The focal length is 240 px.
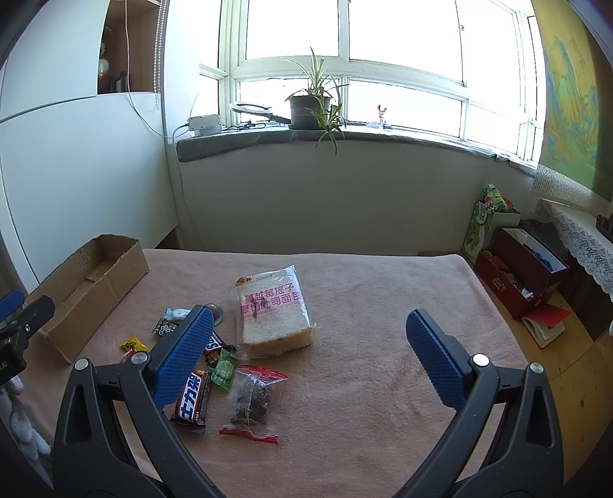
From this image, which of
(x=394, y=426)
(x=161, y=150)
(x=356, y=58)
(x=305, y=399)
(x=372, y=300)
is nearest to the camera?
(x=394, y=426)

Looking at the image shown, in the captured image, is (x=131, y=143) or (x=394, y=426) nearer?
(x=394, y=426)

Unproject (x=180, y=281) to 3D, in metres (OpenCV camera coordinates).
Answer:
(-0.213, 0.066, 0.351)

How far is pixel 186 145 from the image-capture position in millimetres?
691

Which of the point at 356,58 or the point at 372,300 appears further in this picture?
the point at 356,58

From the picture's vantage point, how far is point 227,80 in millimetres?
1161

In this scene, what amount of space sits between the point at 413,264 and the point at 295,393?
297 millimetres

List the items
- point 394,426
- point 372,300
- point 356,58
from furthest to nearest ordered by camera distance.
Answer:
1. point 356,58
2. point 372,300
3. point 394,426

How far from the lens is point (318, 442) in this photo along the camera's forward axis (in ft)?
0.506

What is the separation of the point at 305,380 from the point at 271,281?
0.434ft

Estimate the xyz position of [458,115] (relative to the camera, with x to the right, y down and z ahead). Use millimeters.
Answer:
(1076, -906, 1251)

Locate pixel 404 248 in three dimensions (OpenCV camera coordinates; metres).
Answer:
(0.377, 0.027, 0.868)

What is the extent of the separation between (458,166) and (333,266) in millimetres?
677

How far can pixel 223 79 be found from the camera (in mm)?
1142

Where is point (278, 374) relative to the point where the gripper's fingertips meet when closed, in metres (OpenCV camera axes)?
(-0.030, 0.098, 0.081)

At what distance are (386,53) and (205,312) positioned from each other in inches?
66.97

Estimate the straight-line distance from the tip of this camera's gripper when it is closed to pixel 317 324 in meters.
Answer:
0.171

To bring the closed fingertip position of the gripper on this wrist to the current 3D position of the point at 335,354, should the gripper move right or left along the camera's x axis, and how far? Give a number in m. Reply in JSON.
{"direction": "right", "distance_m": 0.030}

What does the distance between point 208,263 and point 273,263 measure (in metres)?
0.121

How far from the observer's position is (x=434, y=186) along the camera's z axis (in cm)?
74.9

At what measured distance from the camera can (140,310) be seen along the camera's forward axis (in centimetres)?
28.7

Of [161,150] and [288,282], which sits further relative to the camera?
[161,150]

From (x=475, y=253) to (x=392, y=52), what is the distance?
4.348 ft

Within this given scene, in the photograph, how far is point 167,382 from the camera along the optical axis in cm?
6.0

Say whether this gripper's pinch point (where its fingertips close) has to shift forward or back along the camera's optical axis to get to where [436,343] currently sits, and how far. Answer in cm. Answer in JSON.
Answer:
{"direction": "back", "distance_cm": 5.5}

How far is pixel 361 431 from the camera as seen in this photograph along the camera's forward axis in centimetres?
16.1

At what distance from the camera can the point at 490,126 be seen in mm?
1227
